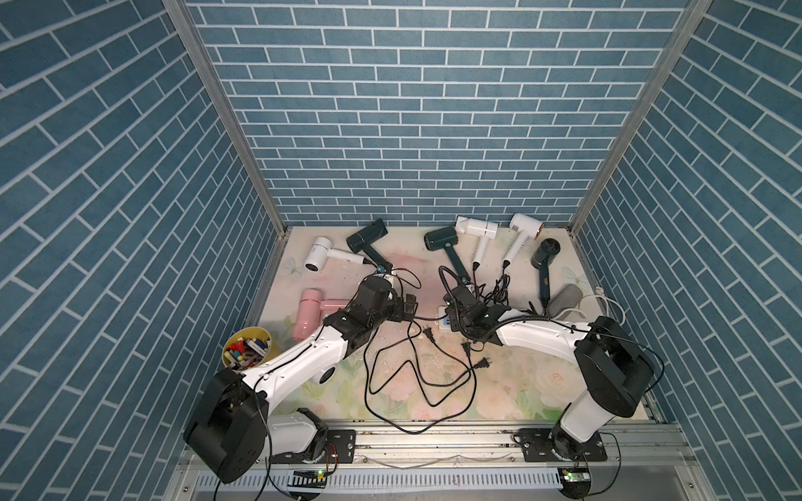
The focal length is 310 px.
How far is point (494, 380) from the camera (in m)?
0.86
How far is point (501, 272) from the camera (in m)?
1.09
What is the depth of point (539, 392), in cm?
84.2
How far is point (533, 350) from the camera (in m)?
0.58
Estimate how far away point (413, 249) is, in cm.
116.5
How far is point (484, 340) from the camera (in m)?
0.65
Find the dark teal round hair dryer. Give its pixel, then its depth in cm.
(548, 248), 102.7 cm
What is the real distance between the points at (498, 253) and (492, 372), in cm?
44.3
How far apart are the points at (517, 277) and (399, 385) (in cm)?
54.8
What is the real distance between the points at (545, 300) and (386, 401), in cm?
59.1
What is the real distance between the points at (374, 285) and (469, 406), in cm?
44.2
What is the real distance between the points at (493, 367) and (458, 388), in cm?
12.1
